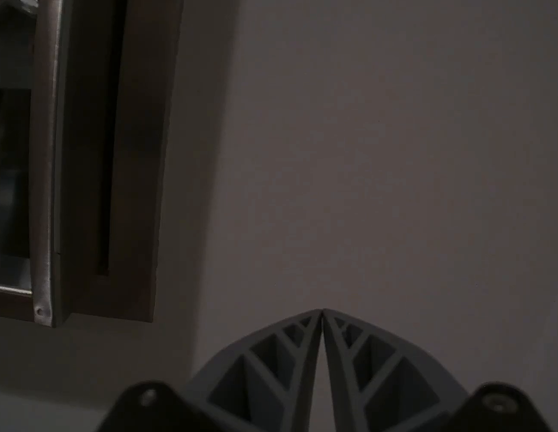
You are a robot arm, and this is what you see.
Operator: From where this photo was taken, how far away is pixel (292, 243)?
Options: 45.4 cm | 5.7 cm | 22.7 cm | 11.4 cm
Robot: 22.7 cm
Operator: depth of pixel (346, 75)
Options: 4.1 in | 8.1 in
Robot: 8.1 in
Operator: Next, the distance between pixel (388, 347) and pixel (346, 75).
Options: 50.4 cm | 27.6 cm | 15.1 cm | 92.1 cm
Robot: 15.1 cm
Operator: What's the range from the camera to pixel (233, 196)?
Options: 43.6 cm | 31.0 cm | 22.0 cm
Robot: 22.0 cm
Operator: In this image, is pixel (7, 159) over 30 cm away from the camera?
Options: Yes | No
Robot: No
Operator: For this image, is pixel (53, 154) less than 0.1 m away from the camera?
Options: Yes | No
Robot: No
